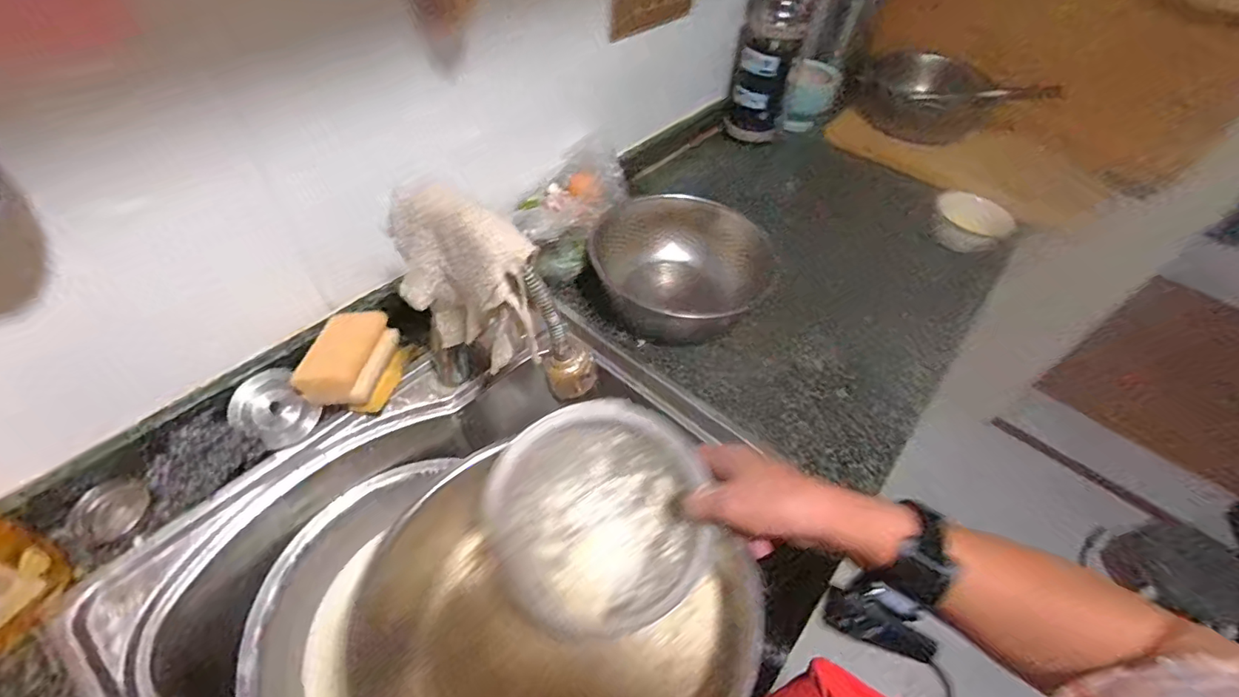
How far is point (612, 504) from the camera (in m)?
0.38
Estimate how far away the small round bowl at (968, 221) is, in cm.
84.8
